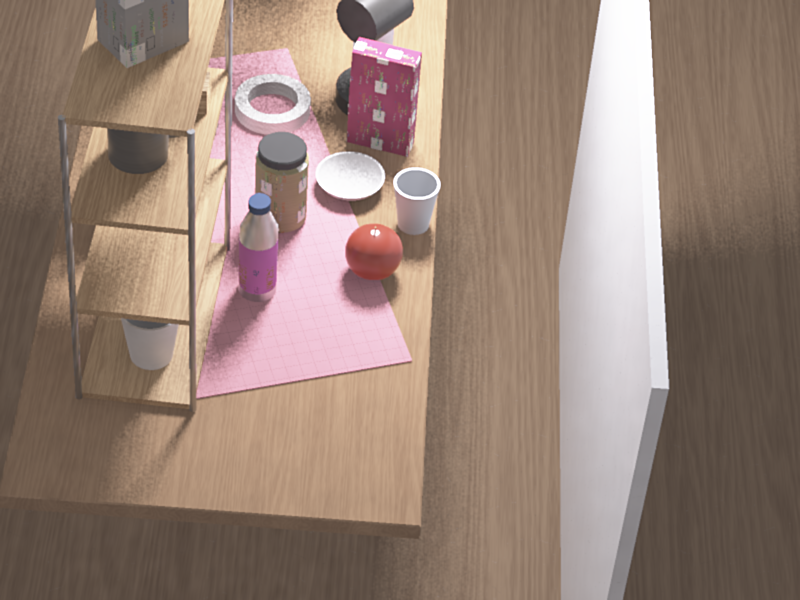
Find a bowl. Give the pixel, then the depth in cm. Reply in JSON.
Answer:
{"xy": [350, 175], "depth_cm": 324.7}

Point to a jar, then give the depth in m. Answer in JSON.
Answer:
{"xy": [283, 178], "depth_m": 3.077}

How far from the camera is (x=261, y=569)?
351.4cm

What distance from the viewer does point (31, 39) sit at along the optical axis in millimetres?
4397

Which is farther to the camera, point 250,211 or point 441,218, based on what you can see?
point 441,218

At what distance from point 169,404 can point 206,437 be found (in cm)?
7.1

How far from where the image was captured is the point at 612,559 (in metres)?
2.85

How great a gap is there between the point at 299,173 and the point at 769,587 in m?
1.07

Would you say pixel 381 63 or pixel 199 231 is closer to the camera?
pixel 199 231

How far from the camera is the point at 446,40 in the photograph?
4475mm

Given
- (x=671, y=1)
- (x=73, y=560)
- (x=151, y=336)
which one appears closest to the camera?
(x=151, y=336)

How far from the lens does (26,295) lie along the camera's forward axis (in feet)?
12.81

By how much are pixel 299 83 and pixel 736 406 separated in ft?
3.30

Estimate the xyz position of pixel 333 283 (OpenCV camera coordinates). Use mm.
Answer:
(-93, -23, 3094)

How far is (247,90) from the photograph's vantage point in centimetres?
333.6

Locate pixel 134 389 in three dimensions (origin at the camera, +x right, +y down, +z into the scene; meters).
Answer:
(-0.349, 0.118, 2.921)

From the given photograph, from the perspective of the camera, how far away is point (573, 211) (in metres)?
3.82

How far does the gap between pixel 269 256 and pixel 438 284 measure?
1011 millimetres

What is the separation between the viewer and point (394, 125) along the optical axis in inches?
128.21
